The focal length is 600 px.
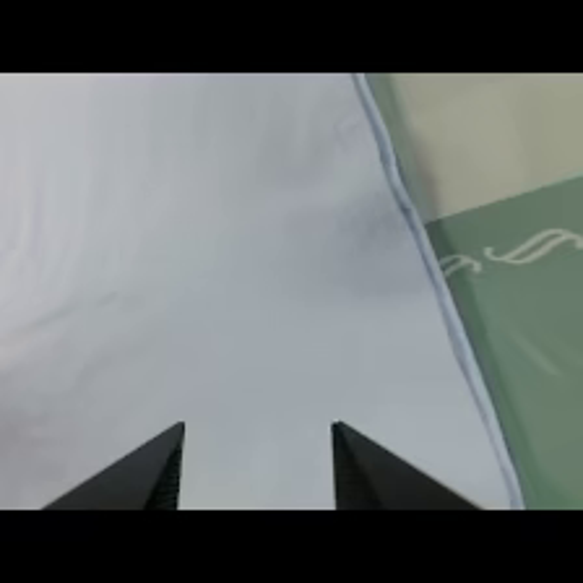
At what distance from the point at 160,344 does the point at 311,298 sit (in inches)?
4.43

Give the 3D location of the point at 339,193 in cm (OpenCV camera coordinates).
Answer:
(3.7, -5.6, 25.9)

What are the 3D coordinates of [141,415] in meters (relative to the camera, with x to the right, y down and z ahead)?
(-0.070, 0.057, 0.374)

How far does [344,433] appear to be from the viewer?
184 mm

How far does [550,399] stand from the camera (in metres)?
0.220

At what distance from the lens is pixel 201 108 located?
298 millimetres

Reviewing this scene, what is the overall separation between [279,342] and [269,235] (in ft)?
0.172

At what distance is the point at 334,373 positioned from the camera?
278mm

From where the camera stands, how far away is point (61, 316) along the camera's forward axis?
41.2 cm

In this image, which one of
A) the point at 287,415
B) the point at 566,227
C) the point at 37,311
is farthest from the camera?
the point at 37,311

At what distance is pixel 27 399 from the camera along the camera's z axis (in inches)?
17.89

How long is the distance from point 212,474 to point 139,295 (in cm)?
11.4

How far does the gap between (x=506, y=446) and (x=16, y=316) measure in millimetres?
353

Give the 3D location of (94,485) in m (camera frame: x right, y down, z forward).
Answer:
(-0.038, 0.038, 0.142)

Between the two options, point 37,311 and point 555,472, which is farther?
point 37,311

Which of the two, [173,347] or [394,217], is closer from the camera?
[394,217]

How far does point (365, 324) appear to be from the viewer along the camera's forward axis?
0.861 feet

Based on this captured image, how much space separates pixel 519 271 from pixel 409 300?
4.4cm

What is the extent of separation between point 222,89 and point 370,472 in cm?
20.6

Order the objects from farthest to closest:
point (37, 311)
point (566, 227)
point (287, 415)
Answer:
point (37, 311) → point (287, 415) → point (566, 227)

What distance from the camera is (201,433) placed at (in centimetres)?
34.2

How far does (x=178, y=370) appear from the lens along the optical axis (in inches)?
13.60

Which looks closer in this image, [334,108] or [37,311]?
[334,108]
